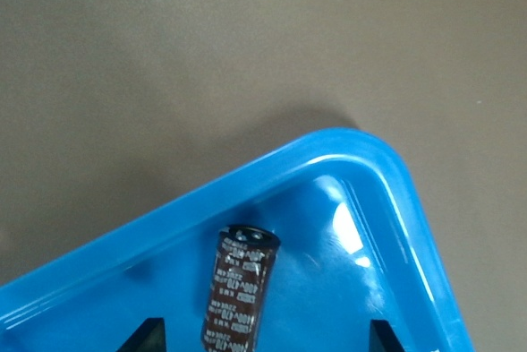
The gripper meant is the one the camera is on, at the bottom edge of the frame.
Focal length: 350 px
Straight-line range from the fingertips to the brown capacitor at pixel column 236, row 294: 2.6 centimeters.
